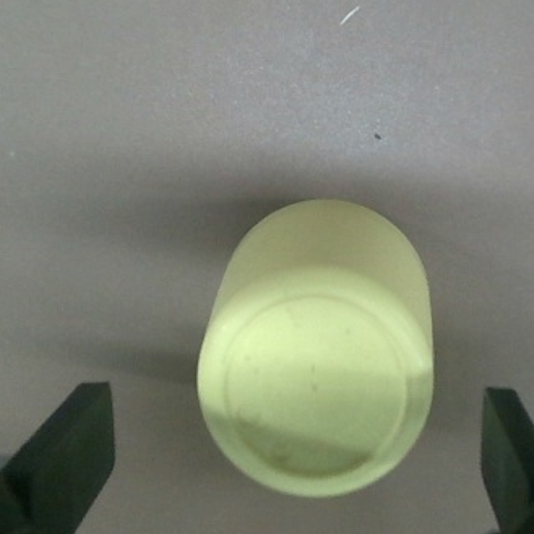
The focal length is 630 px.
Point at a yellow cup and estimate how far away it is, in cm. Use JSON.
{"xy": [317, 357], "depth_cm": 14.6}
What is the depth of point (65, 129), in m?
0.227
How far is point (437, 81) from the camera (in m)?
0.228
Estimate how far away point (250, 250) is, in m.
0.175
